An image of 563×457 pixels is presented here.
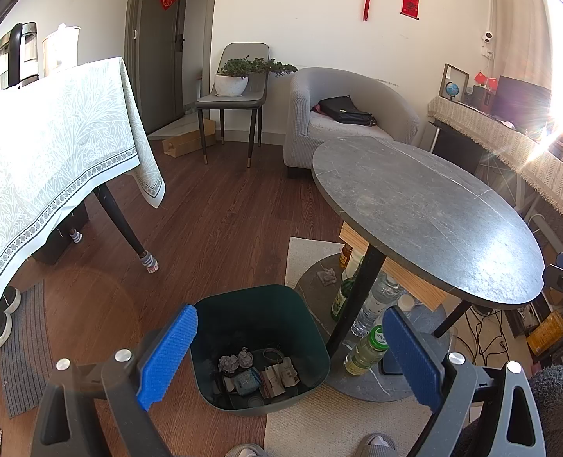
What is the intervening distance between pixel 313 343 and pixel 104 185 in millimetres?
666

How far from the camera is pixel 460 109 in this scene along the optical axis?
107.0 cm

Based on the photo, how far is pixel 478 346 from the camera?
1.920ft

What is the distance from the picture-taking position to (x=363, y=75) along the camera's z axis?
4.578 feet

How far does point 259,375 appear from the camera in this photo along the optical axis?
518 millimetres

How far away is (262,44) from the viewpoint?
1322 mm

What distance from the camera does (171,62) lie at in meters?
1.958

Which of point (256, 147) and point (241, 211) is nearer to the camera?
point (241, 211)

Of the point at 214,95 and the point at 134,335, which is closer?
the point at 134,335

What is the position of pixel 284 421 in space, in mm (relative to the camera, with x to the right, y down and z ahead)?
(5, 479, 456)

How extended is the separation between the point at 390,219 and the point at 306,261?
2.146 ft

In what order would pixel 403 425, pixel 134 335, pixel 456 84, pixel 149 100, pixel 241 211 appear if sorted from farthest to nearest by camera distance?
pixel 149 100 → pixel 456 84 → pixel 241 211 → pixel 134 335 → pixel 403 425

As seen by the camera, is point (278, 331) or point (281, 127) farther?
point (281, 127)

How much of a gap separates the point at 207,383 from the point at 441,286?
0.419 metres

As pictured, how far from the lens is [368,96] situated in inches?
52.70

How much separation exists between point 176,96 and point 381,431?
3.146 metres

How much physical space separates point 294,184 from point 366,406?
113.6 cm

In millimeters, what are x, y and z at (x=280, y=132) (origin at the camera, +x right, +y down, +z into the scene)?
(-8, -739, 1750)

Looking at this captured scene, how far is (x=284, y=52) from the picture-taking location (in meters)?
1.371

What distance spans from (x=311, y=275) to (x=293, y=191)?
2.280 feet

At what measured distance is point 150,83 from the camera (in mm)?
1802

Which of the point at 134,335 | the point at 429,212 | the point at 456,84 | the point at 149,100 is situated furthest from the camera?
the point at 149,100

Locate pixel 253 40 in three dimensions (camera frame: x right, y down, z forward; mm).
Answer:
(-210, -1350, 1326)
